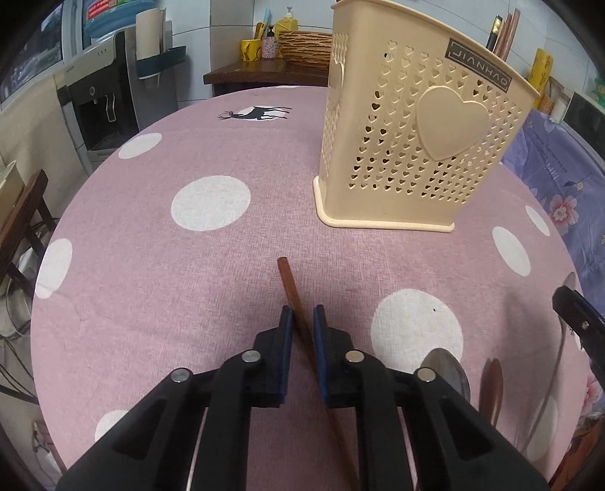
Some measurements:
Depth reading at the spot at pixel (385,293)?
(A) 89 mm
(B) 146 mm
(B) 146 mm
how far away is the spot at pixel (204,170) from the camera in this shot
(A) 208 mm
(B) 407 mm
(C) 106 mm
(A) 208 mm
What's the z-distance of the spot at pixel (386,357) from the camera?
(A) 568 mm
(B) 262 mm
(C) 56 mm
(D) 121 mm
(D) 121 mm
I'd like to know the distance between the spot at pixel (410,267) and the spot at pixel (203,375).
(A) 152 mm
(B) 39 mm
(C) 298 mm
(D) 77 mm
(A) 152 mm
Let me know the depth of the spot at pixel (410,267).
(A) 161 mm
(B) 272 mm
(A) 161 mm
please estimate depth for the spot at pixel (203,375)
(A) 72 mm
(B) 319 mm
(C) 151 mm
(A) 72 mm
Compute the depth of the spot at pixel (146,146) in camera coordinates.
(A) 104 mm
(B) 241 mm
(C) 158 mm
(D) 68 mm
(B) 241 mm
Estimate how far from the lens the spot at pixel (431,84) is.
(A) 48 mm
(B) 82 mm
(B) 82 mm
